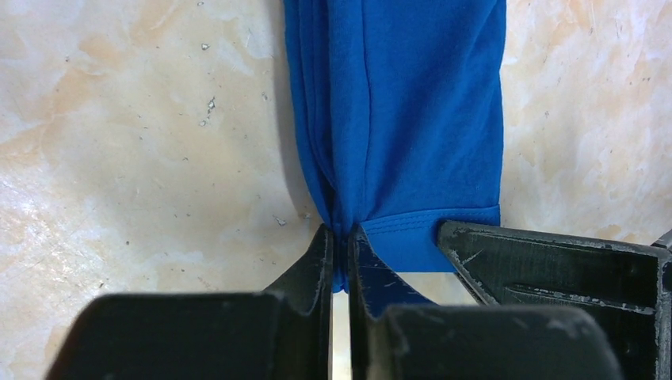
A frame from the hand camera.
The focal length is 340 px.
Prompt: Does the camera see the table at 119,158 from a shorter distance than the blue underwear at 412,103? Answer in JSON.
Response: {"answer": true}

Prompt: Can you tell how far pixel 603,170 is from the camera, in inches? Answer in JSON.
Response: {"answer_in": 8.8}

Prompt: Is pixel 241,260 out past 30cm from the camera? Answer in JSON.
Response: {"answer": false}

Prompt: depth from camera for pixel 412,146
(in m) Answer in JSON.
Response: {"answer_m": 0.146}

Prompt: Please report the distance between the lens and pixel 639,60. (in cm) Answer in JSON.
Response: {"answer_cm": 21.0}

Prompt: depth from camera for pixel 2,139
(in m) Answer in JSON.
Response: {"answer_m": 0.103}

